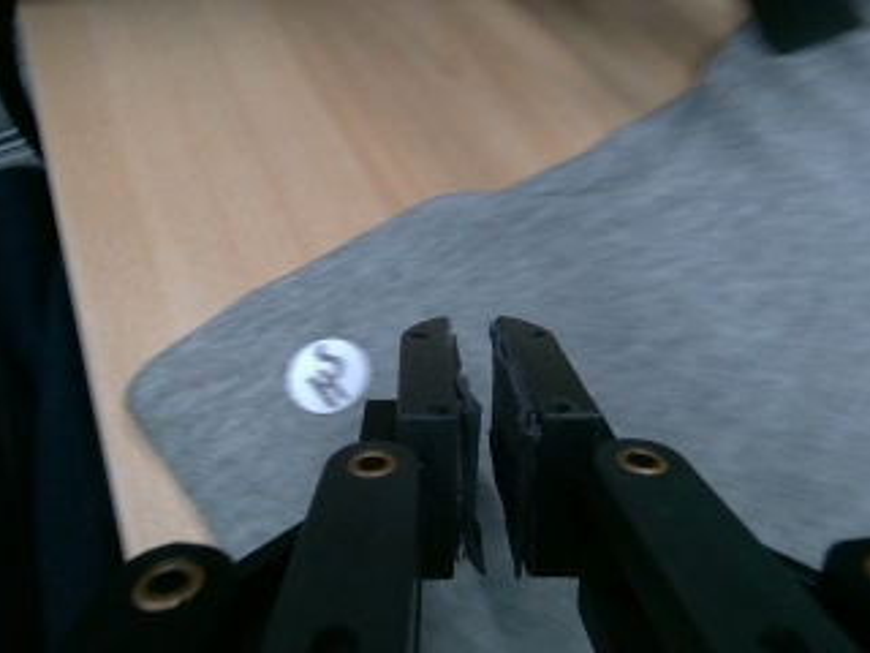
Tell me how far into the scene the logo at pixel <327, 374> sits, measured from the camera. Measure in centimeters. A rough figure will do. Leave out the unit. 13
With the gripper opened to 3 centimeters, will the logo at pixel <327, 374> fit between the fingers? yes
